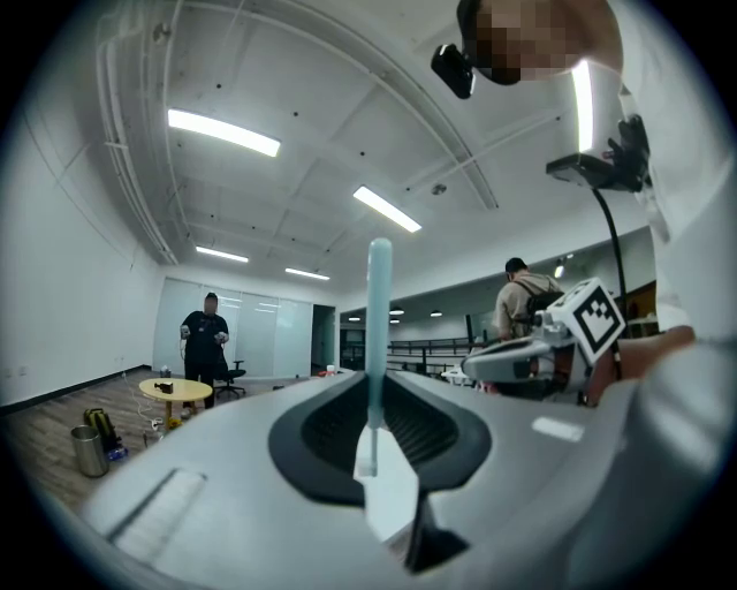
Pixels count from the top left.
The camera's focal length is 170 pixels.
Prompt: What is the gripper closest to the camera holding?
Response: It is holding a slim light blue object that looks like a toothbrush.

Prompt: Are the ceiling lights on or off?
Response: The ceiling lights are on.

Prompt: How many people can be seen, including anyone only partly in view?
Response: Three people

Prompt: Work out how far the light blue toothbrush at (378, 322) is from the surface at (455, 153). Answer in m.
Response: Roughly 2.90 m.

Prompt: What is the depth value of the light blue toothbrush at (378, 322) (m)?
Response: Roughly 0.09 m.

